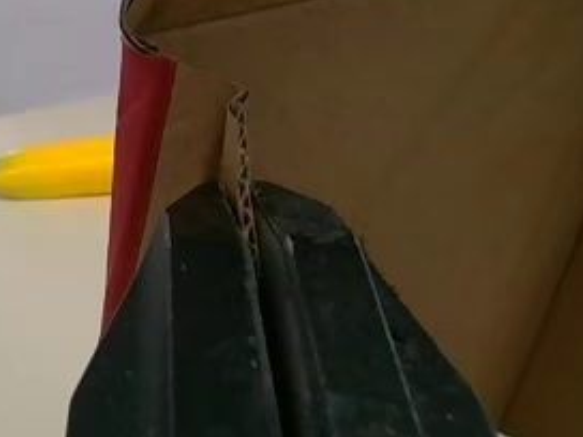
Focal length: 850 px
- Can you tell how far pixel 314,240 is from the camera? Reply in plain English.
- It's roughly 3.1 inches from the lens.
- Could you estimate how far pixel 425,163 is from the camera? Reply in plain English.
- Roughly 6.9 inches.
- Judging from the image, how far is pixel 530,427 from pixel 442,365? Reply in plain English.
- I'd say 9.9 inches.
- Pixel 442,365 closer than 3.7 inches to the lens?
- yes
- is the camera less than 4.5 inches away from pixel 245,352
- yes
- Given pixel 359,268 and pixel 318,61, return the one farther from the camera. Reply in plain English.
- Probably pixel 318,61.
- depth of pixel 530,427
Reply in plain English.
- 12.0 inches.
